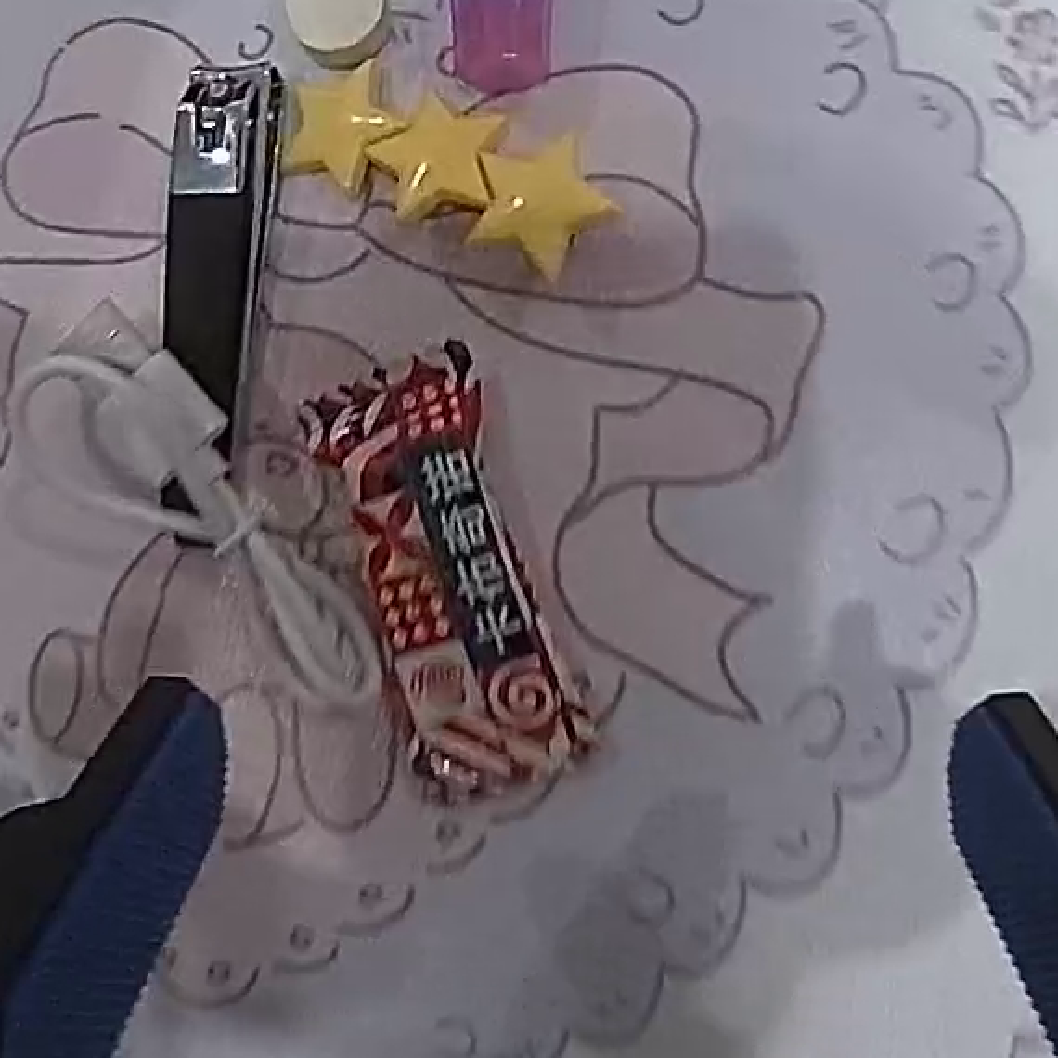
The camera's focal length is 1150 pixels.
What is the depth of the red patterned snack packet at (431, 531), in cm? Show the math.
Real span ≈ 6.6 cm
Edges: (378, 374), (517, 787)
Apparent span = √((517 - 378)² + (787 - 374)²) = 436 px
Distance = focal length × real span / apparent span = 1150 × 6.6 / 436 = 17.4 cm
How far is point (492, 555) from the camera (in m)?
0.16
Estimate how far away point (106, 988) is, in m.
0.08
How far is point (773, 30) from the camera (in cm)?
17.9
